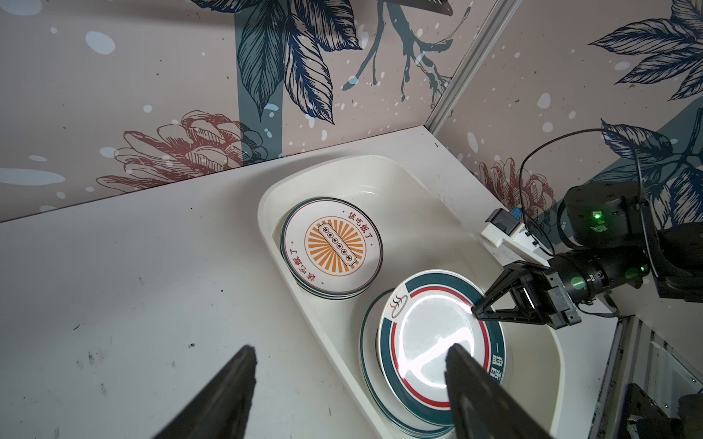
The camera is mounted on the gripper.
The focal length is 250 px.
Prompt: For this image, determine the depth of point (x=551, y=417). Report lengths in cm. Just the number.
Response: 31.4

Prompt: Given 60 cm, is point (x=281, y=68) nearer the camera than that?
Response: Yes.

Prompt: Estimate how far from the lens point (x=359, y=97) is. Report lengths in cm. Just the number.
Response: 59.5

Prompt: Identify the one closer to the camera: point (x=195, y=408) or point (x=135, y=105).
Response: point (x=195, y=408)

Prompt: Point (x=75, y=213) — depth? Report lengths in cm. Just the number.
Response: 35.4

